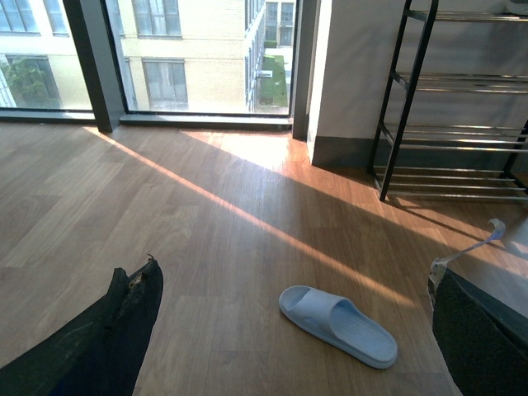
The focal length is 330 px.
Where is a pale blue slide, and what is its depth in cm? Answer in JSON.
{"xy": [327, 315], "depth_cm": 61.6}
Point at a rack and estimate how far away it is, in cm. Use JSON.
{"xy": [421, 186], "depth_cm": 108.7}
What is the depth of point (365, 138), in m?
1.144
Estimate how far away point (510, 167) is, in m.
1.174
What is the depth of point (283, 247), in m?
0.838
